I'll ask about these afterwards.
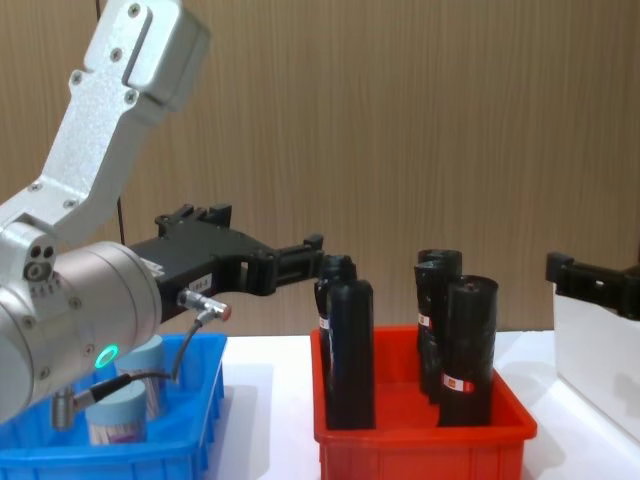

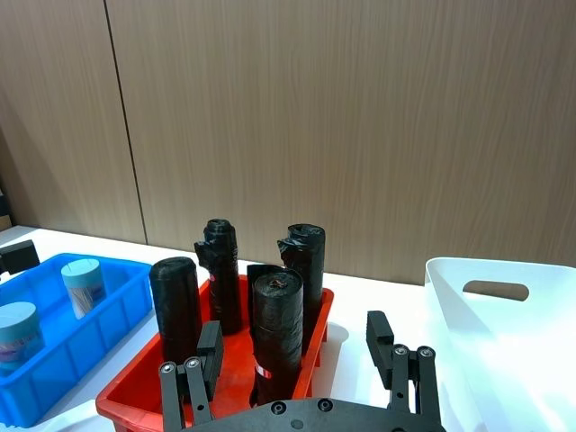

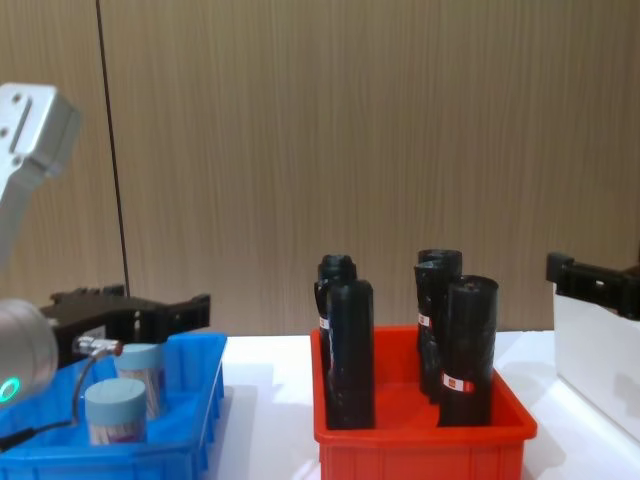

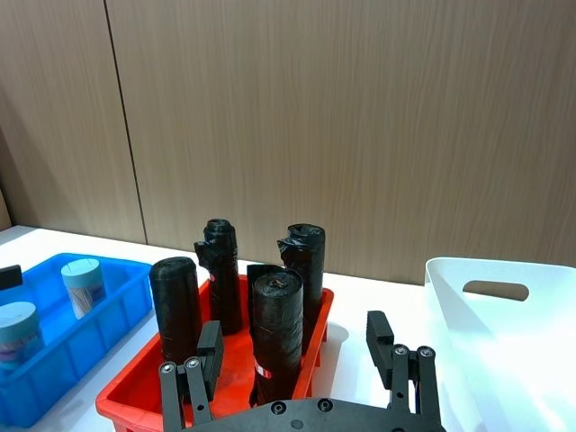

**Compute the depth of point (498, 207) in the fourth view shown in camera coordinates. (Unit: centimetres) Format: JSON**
{"estimate_cm": 52.4}

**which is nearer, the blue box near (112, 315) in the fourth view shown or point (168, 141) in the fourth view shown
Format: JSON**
{"estimate": "blue box near (112, 315) in the fourth view shown"}

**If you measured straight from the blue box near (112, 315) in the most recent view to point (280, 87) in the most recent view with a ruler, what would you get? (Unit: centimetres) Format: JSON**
{"estimate_cm": 41.4}

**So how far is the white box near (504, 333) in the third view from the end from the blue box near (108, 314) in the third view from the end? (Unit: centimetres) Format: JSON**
{"estimate_cm": 52.1}

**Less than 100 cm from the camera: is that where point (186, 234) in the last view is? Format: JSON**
{"estimate": true}

